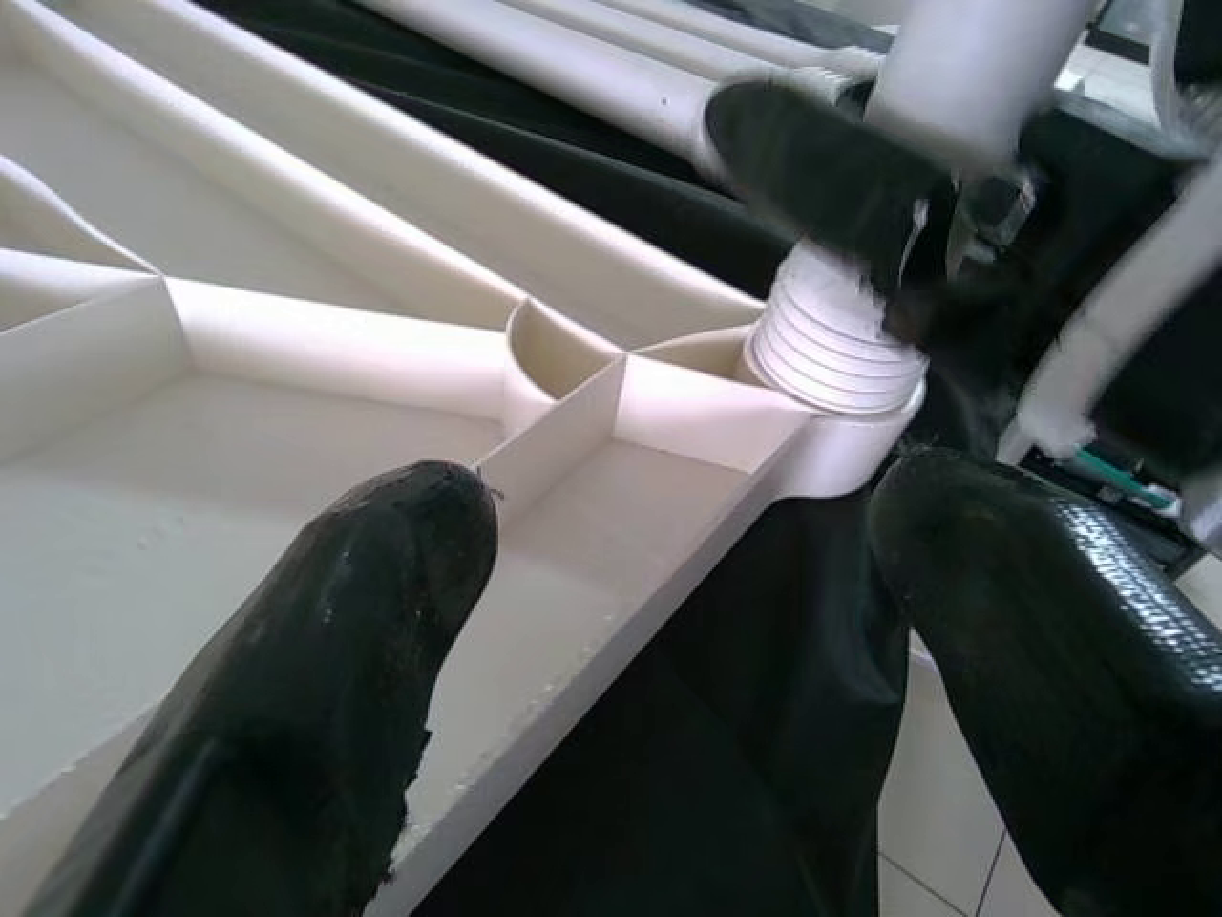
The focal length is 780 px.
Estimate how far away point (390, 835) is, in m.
0.073
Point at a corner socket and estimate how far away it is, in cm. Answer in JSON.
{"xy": [833, 352], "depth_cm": 22.9}
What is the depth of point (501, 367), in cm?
23.8
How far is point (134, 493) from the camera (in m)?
0.204
